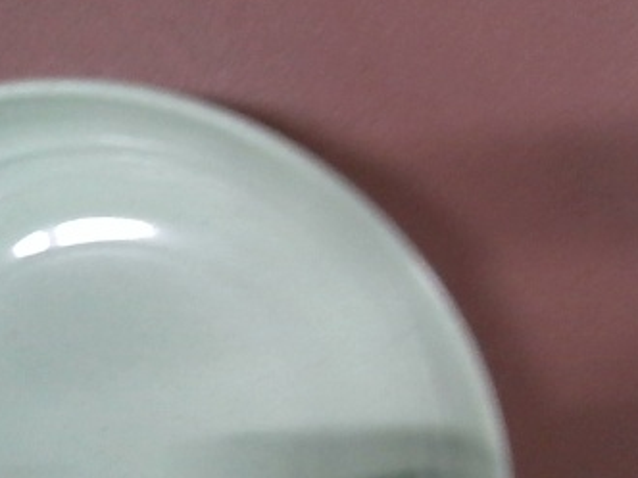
The estimated depth of the point at (95, 0) from the camera is 19.0 cm.
Relative to the camera, the green plate at (62, 377) sits at a depth of 19.7 cm.
The estimated distance from the green plate at (62, 377) to the point at (321, 455) is 7.0 cm.
